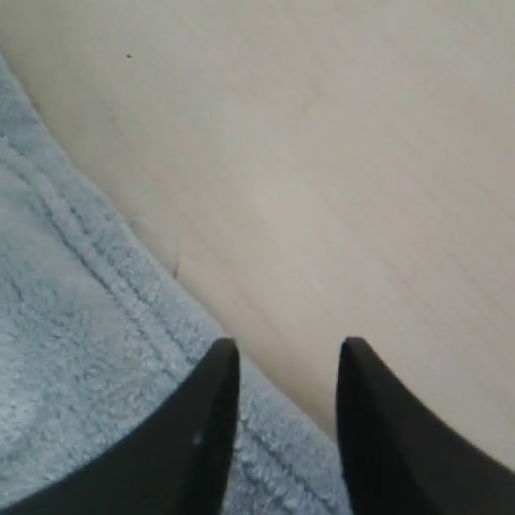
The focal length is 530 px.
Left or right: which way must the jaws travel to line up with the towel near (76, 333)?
left
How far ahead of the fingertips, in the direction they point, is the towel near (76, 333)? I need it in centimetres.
around 1.6 centimetres
